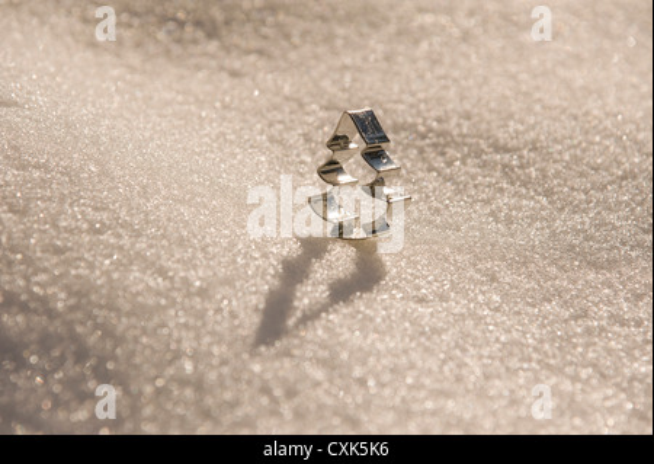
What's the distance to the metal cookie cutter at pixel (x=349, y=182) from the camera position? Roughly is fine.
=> 57 centimeters
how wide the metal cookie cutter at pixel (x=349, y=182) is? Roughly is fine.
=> 5 centimeters
